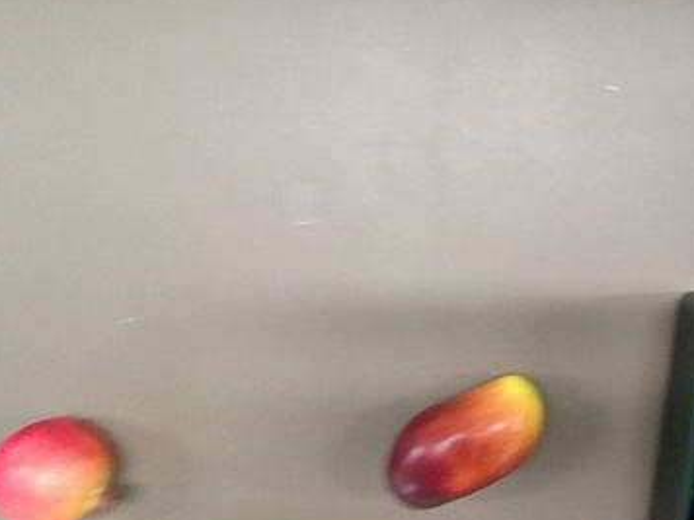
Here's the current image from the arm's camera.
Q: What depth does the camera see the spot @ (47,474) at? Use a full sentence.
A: The spot @ (47,474) lies at roughly 532 millimetres from the camera.
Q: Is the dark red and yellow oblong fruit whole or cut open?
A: It looks whole and uncut.
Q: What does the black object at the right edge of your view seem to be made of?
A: Probably plastic or metal
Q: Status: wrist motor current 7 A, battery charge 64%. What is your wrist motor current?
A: 7 A
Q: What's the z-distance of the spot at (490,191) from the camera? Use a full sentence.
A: The spot at (490,191) sits 527 millimetres from the camera.
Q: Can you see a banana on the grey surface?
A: No, there isn't one.
